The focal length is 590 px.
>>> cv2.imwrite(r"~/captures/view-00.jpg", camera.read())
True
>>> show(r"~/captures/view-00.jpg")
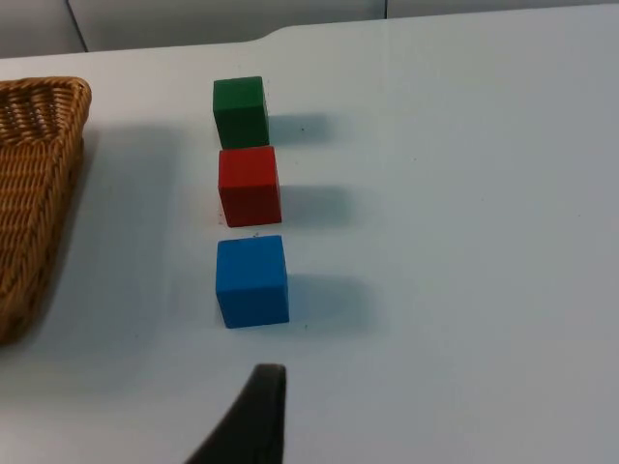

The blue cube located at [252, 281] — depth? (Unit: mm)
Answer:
413
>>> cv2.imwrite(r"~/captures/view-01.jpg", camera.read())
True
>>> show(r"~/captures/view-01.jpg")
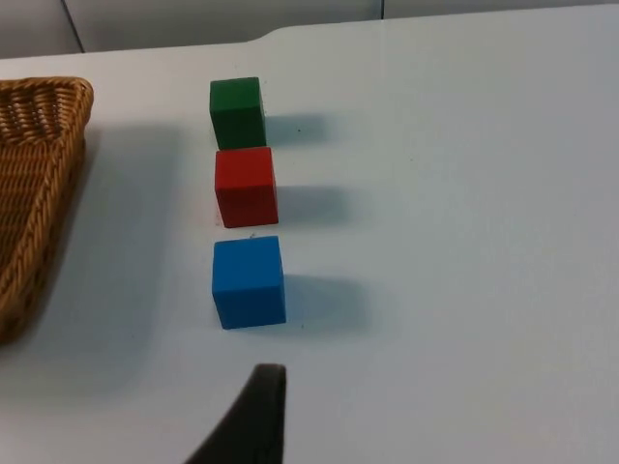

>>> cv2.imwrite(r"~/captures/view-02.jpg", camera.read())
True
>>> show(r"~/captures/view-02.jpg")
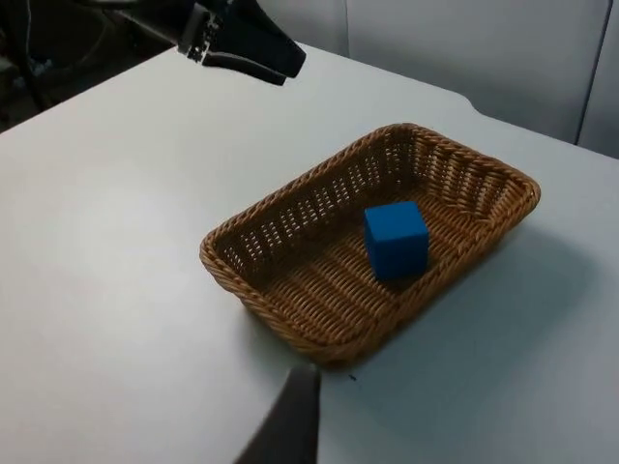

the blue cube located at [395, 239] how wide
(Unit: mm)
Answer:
60
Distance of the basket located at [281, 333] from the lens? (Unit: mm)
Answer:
458
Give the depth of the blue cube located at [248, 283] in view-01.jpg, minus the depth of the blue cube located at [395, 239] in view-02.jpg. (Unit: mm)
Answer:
-115
